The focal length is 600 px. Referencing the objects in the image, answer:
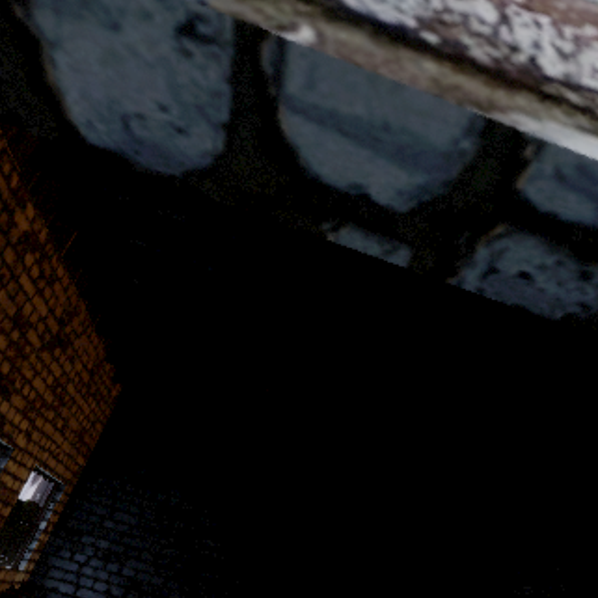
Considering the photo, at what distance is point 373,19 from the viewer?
1.93 feet

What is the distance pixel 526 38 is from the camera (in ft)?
1.99

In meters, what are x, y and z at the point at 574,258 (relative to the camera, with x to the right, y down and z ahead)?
(0.34, -0.05, 0.68)

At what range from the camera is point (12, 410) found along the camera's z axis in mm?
12162

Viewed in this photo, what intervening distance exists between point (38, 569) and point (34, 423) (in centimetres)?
569

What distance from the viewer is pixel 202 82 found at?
65 centimetres

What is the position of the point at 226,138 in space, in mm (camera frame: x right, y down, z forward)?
(-77, -186, 716)

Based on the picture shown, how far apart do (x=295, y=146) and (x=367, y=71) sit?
0.49 feet

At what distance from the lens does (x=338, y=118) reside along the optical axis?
2.05 ft

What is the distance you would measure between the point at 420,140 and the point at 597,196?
194 millimetres

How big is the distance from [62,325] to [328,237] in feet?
42.8

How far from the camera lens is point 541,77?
0.58 meters

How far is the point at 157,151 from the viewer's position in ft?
2.58

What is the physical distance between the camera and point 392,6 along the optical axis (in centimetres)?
60

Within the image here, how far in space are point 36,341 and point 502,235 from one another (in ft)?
41.0

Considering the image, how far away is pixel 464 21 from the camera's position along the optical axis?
61 centimetres

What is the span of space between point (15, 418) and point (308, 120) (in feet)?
43.2

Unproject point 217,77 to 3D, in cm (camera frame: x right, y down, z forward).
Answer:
(-8, -23, 64)
